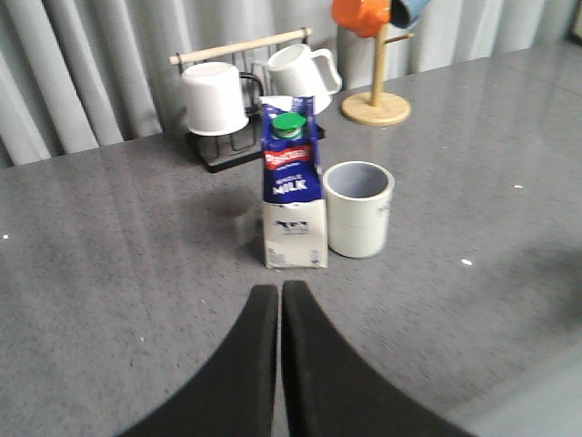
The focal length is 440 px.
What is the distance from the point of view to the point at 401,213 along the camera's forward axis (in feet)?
2.069

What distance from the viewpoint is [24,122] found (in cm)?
75.1

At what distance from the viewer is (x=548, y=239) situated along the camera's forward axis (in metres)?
0.562

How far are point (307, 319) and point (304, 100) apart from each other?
415mm

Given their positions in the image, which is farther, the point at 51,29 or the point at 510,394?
the point at 51,29

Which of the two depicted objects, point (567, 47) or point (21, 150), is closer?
point (21, 150)

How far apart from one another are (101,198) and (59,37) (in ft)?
0.881

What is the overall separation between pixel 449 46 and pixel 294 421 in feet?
3.548

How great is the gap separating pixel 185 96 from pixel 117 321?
33.8 centimetres

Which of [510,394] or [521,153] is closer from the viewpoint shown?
[510,394]

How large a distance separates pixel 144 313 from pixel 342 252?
0.247m

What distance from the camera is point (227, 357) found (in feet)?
0.259

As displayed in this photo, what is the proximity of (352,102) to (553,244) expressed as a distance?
1.549ft

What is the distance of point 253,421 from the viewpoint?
0.062 m

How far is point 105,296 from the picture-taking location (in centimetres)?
53.2

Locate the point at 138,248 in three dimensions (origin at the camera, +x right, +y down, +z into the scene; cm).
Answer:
(-20.4, 6.8, 59.9)

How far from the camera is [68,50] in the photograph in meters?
0.726

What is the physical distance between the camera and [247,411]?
0.064 m

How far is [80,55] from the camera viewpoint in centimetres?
73.0

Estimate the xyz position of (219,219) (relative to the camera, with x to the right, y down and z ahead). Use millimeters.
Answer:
(-103, 31, 640)

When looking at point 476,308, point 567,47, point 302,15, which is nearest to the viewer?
point 476,308

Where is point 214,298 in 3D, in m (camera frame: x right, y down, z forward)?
(-0.091, 0.117, 0.524)

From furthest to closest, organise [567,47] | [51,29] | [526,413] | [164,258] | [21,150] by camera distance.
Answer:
[567,47], [21,150], [51,29], [164,258], [526,413]
